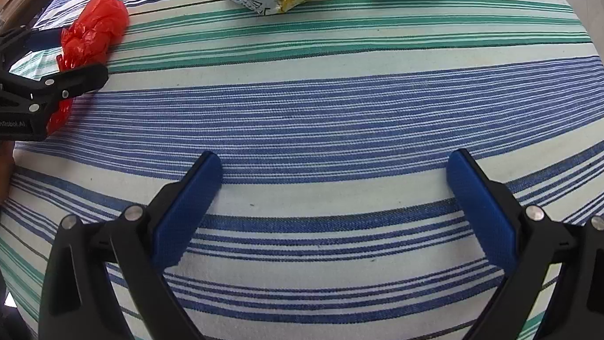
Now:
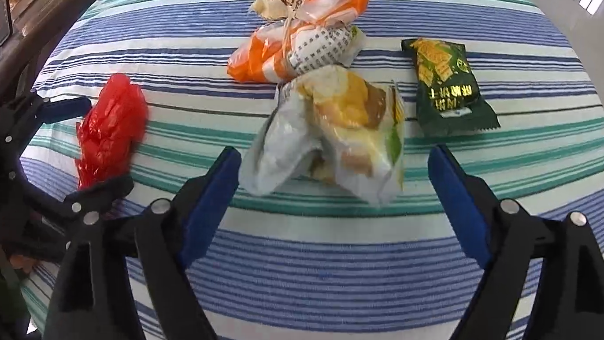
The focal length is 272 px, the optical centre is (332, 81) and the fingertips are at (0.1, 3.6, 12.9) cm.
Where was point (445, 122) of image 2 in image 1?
out of view
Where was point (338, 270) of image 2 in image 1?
[304, 106]
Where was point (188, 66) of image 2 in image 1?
out of view
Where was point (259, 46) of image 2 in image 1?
out of view
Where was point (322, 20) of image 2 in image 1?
out of view
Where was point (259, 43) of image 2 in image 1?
out of view
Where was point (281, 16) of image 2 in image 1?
out of view
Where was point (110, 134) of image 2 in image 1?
[93, 26]
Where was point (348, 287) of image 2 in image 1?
[317, 124]
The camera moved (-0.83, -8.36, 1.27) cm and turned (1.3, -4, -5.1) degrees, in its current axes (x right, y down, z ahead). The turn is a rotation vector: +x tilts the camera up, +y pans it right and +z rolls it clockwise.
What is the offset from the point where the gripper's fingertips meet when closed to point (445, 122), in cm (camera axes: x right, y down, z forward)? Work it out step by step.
In image 1: out of view, so can't triangulate
Depth ≈ 15.2 cm
Right of the camera ≈ 6.8 cm
Down from the camera ≈ 2.4 cm
Offset = (right, down, depth) − fingertips = (6.8, 2.4, 15.2) − (0.1, 3.6, 12.9) = (6.7, -1.2, 2.3) cm
Would closing now pinch that exact spot? no
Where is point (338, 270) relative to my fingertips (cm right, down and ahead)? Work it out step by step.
In image 1: (304, 106)
Lens distortion: too large to triangulate
Depth ≈ 11.6 cm
Right of the camera ≈ 0.3 cm
Down from the camera ≈ 9.7 cm
Offset = (right, down, depth) − fingertips = (0.3, 9.7, 11.6) − (0.1, 3.6, 12.9) = (0.2, 6.1, -1.3) cm
Would closing now pinch that exact spot? no
